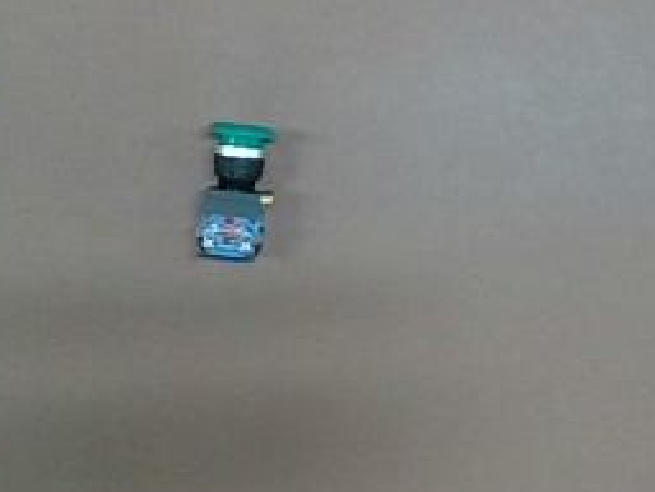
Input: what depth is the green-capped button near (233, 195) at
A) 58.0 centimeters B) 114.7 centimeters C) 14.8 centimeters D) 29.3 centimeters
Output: A
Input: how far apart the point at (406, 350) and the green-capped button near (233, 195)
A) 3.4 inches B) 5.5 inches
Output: B
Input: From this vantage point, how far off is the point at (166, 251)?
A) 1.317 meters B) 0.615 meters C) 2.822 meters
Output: B
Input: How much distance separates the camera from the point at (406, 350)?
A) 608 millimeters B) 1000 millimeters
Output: A
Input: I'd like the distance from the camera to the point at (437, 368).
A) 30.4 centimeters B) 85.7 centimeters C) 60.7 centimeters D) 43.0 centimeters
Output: C
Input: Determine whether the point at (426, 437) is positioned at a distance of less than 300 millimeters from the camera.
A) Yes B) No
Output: B
